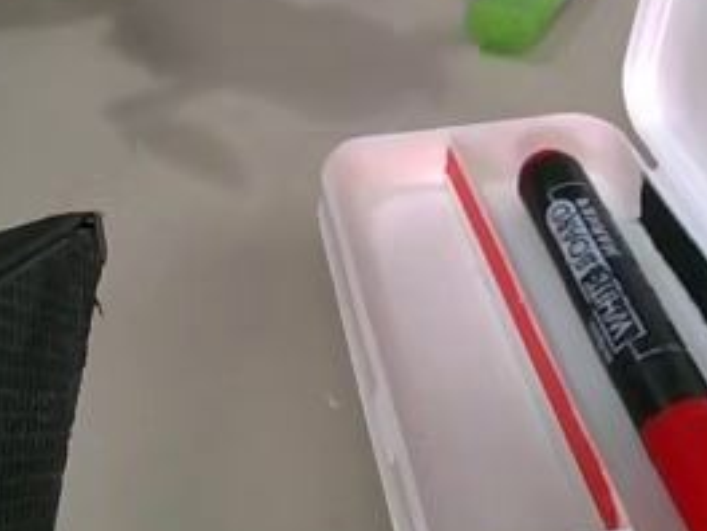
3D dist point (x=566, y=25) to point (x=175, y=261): 18.6 cm
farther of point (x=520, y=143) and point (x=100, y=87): point (x=100, y=87)
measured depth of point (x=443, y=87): 37.0 cm
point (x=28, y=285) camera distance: 8.3 cm
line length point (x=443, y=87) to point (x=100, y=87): 12.5 cm
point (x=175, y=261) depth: 30.7 cm
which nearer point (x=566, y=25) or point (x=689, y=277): point (x=689, y=277)
